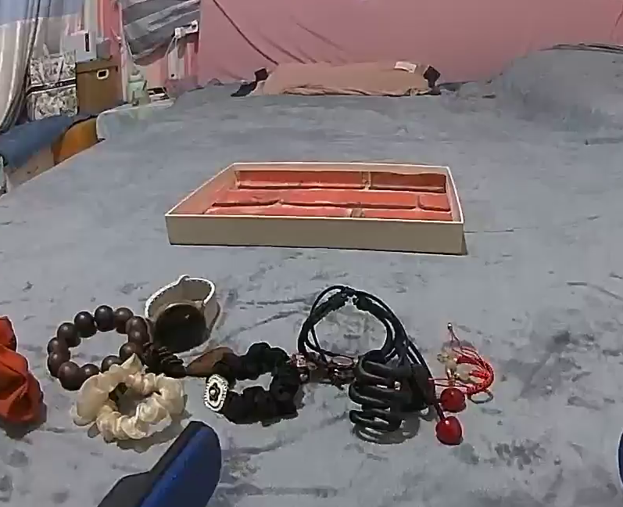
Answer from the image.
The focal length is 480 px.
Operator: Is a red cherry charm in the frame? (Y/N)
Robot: Y
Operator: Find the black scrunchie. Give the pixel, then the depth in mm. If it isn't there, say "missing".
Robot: (259, 391), 287 mm
